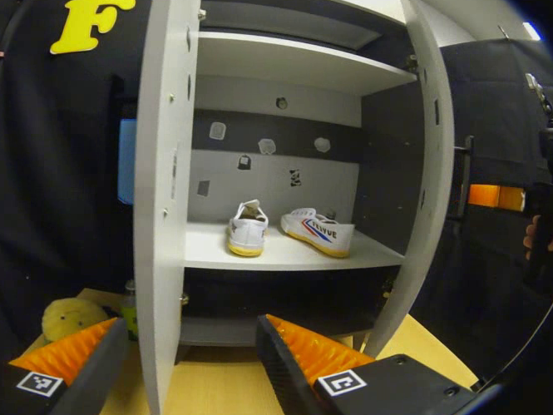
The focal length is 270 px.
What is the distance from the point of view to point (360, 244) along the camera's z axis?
2.008 ft

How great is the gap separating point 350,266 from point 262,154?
0.39m

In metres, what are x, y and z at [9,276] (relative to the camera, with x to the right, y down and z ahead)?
(-0.901, 0.313, 0.549)

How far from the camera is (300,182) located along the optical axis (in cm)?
73.6

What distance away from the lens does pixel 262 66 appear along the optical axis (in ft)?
1.79

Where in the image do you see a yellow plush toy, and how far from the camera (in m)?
[70, 317], 0.392 m

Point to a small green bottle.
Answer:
[130,306]

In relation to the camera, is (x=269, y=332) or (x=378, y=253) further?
(x=378, y=253)

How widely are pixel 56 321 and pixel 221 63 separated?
2.488 ft

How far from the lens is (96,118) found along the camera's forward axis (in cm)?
59.5

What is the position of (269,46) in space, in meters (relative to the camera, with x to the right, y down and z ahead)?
(0.014, -0.346, 0.431)

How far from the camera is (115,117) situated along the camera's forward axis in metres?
0.61

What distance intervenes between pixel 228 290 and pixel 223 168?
14.15 inches

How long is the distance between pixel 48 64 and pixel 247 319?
1032 millimetres

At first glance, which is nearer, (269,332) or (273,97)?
(269,332)

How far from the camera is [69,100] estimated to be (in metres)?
0.55

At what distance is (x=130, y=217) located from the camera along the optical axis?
686mm

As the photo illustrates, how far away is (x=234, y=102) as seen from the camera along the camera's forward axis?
2.124 ft
